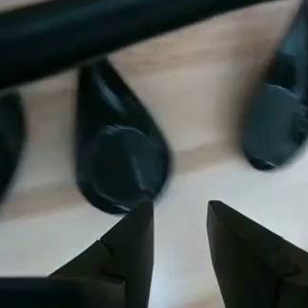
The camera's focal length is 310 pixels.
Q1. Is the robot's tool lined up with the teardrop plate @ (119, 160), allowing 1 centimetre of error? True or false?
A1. False

